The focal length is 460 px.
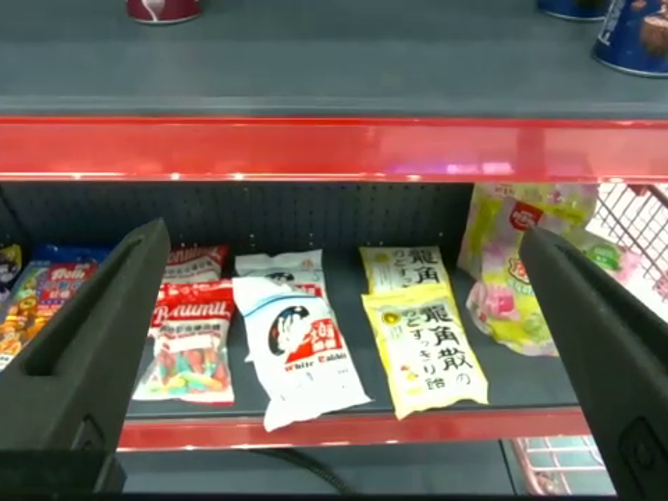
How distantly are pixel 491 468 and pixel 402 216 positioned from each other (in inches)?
20.30

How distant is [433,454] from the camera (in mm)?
865

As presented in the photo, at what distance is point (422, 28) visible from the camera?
1.307 ft

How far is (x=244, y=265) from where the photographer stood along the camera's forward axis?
0.69 metres

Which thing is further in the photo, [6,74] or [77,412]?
[6,74]

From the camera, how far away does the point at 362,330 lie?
0.63m

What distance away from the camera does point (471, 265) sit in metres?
0.71

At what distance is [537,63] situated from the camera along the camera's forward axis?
1.127ft

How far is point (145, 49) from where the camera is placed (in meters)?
0.35

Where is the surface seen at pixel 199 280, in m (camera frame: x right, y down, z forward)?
(-0.194, 0.044, 0.662)

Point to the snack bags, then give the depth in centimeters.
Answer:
(292,347), 56.9 centimeters

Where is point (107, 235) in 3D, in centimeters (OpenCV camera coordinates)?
(-35.2, -2.2, 70.5)

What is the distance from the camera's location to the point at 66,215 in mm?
674

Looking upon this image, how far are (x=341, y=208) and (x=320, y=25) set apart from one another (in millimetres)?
316

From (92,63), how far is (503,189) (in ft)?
1.61

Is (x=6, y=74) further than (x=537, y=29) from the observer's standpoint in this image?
No

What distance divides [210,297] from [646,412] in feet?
1.92

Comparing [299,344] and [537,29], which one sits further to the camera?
[299,344]
